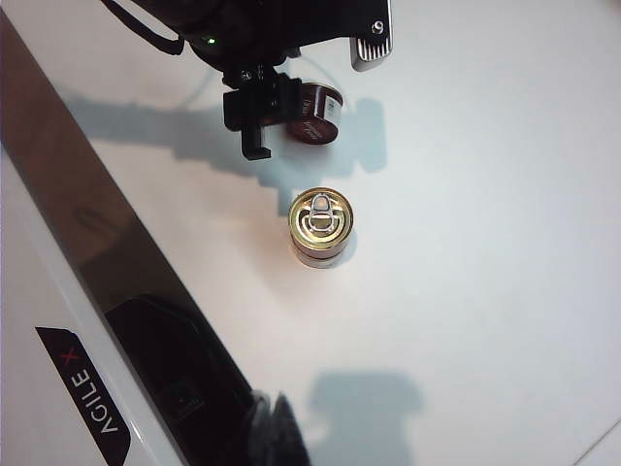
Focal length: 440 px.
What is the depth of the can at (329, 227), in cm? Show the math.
Real size ≈ 5.1 cm
Opposite edges: (289, 227), (351, 227)
Apparent size = 351 - 289 = 62 px
Depth = focal length * real size / apparent size = 440 * 5.1 / 62 = 36.2 cm
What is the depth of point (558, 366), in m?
0.403
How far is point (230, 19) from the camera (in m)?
0.257
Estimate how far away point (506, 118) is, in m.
0.475
